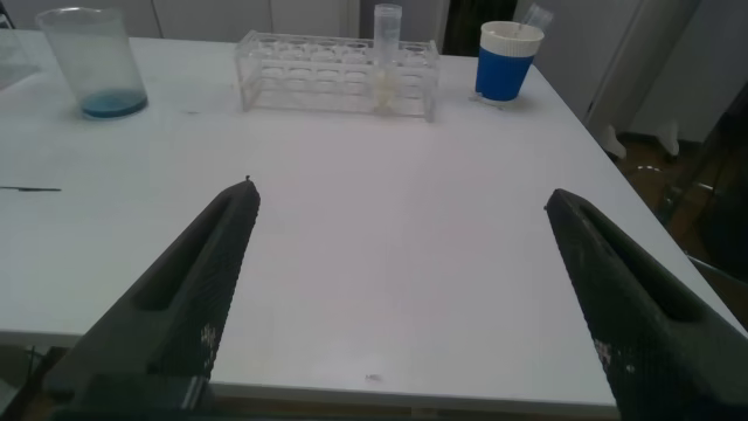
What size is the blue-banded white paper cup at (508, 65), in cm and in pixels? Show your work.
Real size ≈ 10.2 cm
Edge pixels: (504, 101), (513, 22)
Apparent size = √((513 - 504)² + (101 - 22)²) = 80 px
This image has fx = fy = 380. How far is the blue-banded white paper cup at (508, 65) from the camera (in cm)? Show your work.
Distance from the camera = focal length · real size / apparent size = 380 · 10.2 / 80 = 48.4 cm
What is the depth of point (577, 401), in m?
0.221
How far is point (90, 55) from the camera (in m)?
0.399
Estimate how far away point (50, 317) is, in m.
0.248
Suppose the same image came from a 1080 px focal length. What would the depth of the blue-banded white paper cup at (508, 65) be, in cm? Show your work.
Distance from the camera = focal length · real size / apparent size = 1080 · 10.2 / 80 = 137.7 cm
